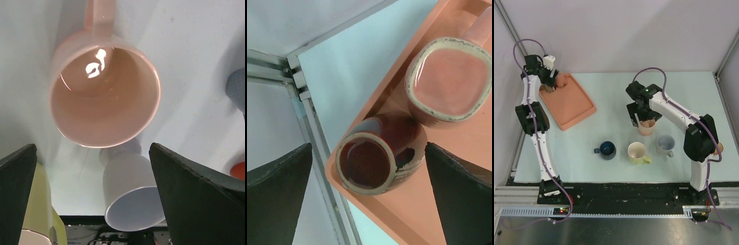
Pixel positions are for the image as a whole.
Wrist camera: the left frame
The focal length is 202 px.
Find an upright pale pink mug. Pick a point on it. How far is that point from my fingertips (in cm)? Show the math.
Where the fingertips would meet: at (92, 147), depth ≈ 14.9 cm
Upright pale pink mug: at (104, 95), depth ≈ 23.5 cm
Ahead = object depth - fingertip depth = 23.5 - 14.9 = 8.6 cm
Right of the fingertips ≈ 1.3 cm
Down from the fingertips ≈ -5.1 cm
Distance = √(ahead² + right² + down²) = √(8.6² + 1.3² + (-5.1)²) = 10.1 cm
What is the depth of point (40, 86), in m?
0.229
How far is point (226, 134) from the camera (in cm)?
32.2
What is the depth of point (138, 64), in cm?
16.3
